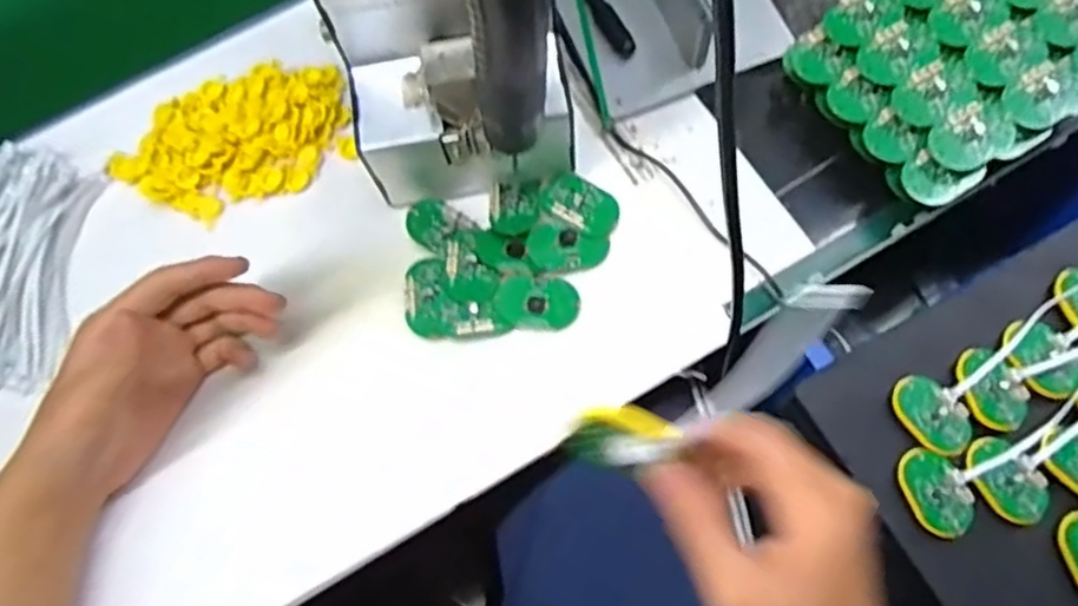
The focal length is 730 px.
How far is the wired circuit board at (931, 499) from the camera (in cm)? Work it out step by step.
Edge pixels: (908, 450), (962, 536)
Real size ≈ 6.6 cm
Size in the image = sqrt((962 - 908)^2 + (536 - 450)^2) = 102 px
Depth = focal length * real size / size in the image = 730 * 6.6 / 102 = 47.2 cm
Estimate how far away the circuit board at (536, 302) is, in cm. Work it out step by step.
Edge pixels: (493, 299), (580, 307)
Real size ≈ 5.4 cm
Size in the image = sqrt((580 - 493)^2 + (307 - 299)^2) = 87 px
Depth = focal length * real size / size in the image = 730 * 5.4 / 87 = 45.3 cm
